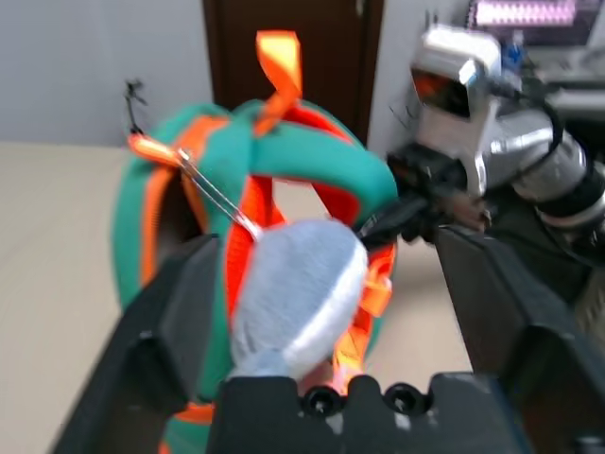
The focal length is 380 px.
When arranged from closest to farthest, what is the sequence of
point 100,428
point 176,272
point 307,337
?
1. point 100,428
2. point 176,272
3. point 307,337

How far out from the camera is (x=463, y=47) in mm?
226

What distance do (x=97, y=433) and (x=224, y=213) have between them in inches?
5.90

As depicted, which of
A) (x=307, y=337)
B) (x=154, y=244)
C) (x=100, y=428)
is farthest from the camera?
(x=154, y=244)

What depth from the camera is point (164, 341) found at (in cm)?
7.7

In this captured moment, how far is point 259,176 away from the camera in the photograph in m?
0.218

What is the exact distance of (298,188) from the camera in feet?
2.334

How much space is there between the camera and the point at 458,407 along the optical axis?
63 millimetres

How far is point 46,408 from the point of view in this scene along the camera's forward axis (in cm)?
32.0

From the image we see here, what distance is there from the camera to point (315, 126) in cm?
24.7

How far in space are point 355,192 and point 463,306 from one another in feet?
0.415

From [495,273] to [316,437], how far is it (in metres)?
0.060

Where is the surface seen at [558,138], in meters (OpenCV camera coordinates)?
(0.203, -0.071, 0.295)

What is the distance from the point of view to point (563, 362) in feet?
0.231

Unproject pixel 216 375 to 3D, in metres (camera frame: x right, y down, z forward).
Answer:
(-0.046, 0.080, 0.202)

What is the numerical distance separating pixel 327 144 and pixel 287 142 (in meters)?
0.024

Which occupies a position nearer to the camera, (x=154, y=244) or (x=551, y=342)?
(x=551, y=342)

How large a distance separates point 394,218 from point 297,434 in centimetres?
20.0

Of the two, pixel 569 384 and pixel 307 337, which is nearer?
pixel 569 384

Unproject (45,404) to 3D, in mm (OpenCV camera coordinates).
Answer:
(-223, 153, 322)

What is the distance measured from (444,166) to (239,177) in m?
0.145

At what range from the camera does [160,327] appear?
0.254ft

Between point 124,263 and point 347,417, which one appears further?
point 124,263
